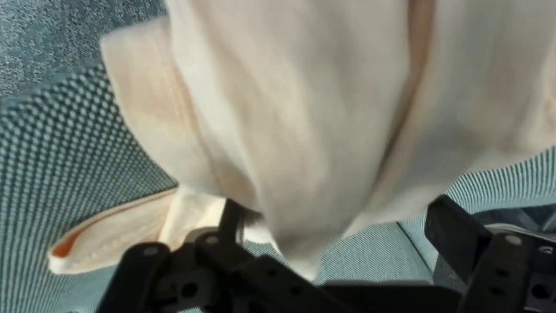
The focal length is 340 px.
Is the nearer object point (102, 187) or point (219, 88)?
point (219, 88)

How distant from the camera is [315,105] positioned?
0.333ft

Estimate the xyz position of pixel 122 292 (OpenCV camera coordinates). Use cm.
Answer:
(-4.0, 3.5, 8.8)

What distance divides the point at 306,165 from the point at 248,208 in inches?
1.19

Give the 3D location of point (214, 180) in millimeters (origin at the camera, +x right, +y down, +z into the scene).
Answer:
(-21, 8, 114)

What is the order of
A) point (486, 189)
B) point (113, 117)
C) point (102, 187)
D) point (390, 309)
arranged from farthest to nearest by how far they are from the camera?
point (486, 189), point (102, 187), point (113, 117), point (390, 309)

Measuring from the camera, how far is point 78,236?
5.57 inches

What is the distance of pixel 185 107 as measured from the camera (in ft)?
0.332

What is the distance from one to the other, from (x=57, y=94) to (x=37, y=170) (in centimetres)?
2.9

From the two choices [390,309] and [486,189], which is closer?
[390,309]

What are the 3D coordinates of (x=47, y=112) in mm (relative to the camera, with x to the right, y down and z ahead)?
(-67, -13, 98)

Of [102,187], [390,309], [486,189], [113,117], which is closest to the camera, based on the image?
[390,309]

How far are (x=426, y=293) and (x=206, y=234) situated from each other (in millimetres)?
69

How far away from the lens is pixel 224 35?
0.091m

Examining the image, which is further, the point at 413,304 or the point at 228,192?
the point at 228,192

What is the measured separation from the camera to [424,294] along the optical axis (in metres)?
0.093

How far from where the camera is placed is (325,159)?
0.359 ft

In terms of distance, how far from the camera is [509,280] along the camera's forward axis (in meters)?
0.089

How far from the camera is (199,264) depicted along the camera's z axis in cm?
11.0

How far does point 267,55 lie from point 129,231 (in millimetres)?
108

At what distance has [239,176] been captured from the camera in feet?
0.372

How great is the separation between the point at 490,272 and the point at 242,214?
0.085m
